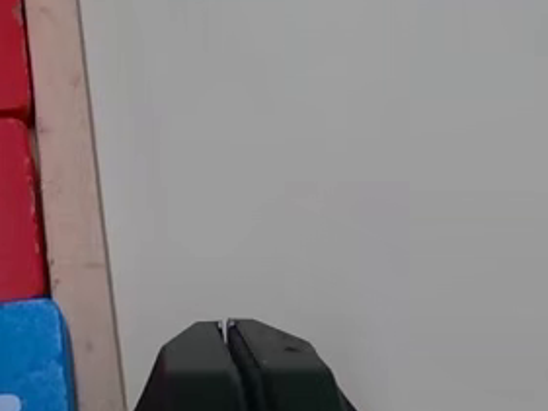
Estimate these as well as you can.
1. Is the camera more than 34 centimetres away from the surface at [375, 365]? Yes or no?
no
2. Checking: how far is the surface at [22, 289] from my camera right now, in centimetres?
around 10.8 centimetres
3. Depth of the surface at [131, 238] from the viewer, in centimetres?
around 13.7 centimetres
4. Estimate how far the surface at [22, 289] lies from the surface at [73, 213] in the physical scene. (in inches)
around 0.6 inches
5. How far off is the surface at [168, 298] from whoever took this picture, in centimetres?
around 13.4 centimetres
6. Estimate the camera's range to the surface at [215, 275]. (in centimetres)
around 13.8 centimetres
